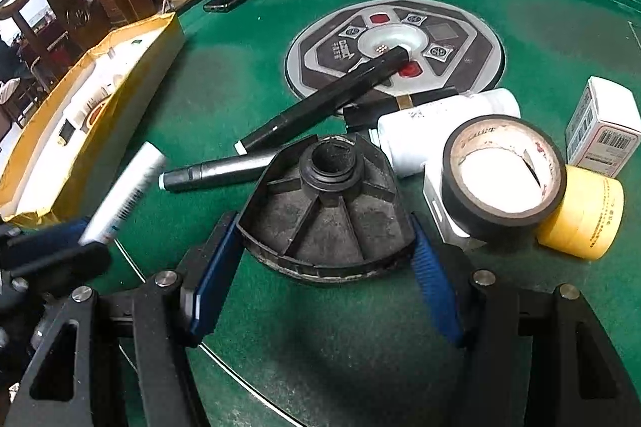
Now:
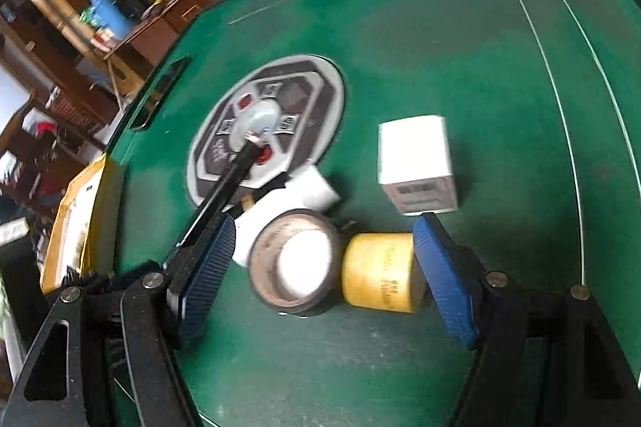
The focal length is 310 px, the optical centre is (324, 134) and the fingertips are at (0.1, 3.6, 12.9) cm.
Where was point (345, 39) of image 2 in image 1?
[495, 10]
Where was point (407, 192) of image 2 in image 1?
[603, 142]
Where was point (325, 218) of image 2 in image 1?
[545, 136]
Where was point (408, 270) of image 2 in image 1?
[620, 209]
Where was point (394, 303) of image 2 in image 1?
[596, 245]
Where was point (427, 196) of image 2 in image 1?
[608, 155]
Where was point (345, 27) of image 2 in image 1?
[493, 1]
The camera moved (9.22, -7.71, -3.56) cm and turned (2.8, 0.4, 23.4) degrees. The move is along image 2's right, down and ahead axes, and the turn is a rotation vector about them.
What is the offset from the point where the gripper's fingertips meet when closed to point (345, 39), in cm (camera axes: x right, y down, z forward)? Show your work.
Same point in image 1: (495, 10)
Lens distortion: too large to triangulate
Estimated depth ≈ 31.0 cm
Right of the camera ≈ 2.2 cm
Down from the camera ≈ -9.8 cm
From the fingertips = (right, down, depth) − fingertips = (2.2, -9.8, 31.0) − (0.1, 3.6, 12.9) = (2.1, -13.4, 18.1) cm
Would the fingertips close on that exact spot? no
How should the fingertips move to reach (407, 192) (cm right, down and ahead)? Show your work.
Same point in image 1: (603, 142)
Lens distortion: too large to triangulate
Estimated depth ≈ 14.8 cm
Right of the camera ≈ 4.1 cm
Down from the camera ≈ 2.9 cm
From the fingertips = (right, down, depth) − fingertips = (4.1, 2.9, 14.8) − (0.1, 3.6, 12.9) = (4.0, -0.7, 1.9) cm
Would the fingertips close on that exact spot? no
